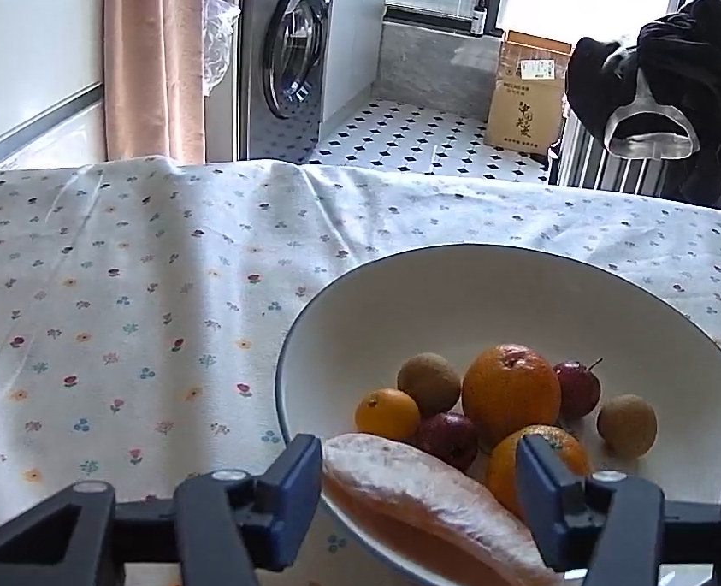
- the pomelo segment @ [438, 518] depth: 7.5 inches
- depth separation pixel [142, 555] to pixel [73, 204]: 12.3 inches
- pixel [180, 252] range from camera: 13.8 inches
